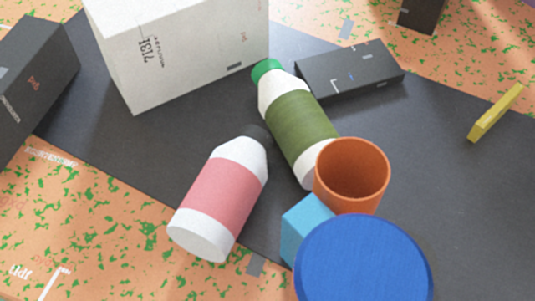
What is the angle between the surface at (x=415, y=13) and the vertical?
Approx. 0 degrees

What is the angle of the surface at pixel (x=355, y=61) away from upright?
Approx. 90 degrees

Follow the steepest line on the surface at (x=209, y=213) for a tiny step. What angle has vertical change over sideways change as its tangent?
Approx. 13 degrees

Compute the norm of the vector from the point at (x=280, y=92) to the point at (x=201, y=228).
Approx. 0.138m

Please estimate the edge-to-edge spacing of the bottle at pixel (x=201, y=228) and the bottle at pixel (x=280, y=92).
Approx. 0.004m

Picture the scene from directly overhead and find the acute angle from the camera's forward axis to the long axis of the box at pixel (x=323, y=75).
Approx. 70 degrees

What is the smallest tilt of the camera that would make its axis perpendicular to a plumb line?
Approx. 56 degrees

